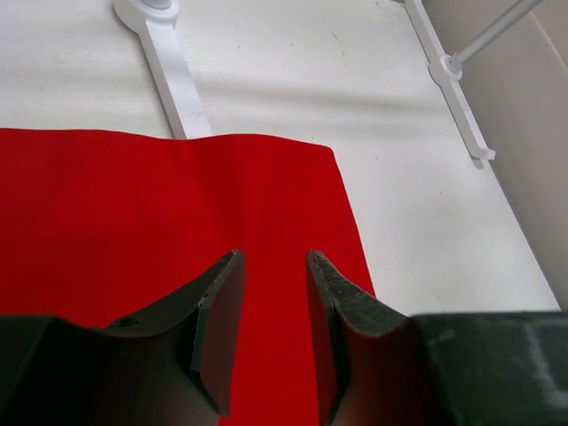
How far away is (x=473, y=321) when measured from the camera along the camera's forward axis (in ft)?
0.11

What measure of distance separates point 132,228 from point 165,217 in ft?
0.08

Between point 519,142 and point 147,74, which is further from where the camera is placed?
point 519,142

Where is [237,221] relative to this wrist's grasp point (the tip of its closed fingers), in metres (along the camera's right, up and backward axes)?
(-0.035, 0.013, -0.139)

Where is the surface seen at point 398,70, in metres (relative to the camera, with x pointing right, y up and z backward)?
(0.185, 0.245, -0.573)

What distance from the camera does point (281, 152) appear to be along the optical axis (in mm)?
317

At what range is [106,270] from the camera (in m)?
0.24

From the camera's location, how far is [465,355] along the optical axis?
0.102ft

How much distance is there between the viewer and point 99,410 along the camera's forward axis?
0.04 m

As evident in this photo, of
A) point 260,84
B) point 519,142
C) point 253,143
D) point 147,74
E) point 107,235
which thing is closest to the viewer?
point 107,235

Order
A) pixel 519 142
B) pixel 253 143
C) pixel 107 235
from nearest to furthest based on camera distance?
pixel 107 235 < pixel 253 143 < pixel 519 142

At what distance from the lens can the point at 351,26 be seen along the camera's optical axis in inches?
21.71

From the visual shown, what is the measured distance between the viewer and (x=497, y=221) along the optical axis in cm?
56.2

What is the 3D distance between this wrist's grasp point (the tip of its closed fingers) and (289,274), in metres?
0.15

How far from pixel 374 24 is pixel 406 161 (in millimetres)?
269

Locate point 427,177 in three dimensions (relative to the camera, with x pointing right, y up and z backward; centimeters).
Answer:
(20.6, 5.9, -50.7)

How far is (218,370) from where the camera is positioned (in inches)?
3.99

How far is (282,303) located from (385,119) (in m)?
0.34

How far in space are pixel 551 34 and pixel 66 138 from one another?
2.375 feet

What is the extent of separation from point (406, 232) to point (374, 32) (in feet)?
1.18

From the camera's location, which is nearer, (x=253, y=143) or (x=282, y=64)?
(x=253, y=143)

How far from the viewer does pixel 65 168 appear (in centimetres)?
25.2

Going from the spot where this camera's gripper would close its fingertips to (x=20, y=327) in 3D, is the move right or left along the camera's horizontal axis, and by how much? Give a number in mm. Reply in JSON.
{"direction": "left", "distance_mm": 20}

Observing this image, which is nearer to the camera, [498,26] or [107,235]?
[107,235]

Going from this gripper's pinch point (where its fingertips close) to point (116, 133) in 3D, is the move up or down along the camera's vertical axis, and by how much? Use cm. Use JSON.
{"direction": "up", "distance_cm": 8.1}

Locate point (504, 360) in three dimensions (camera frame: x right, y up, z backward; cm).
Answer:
(2.0, -1.3, -3.1)
